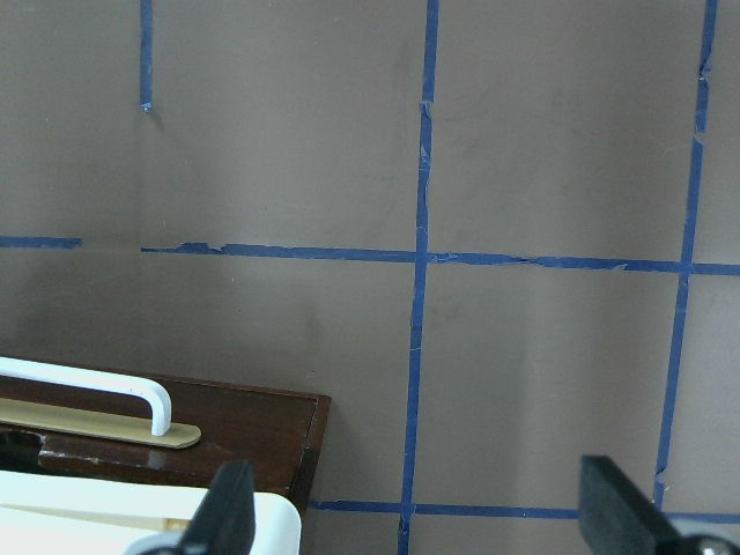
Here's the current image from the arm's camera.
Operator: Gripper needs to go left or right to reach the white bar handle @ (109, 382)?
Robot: left
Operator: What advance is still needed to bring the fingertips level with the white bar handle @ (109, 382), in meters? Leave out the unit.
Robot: 0.171
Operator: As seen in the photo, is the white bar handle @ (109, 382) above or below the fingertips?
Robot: above
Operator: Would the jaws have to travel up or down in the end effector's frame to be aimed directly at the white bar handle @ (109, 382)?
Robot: down
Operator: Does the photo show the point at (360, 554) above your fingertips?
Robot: no
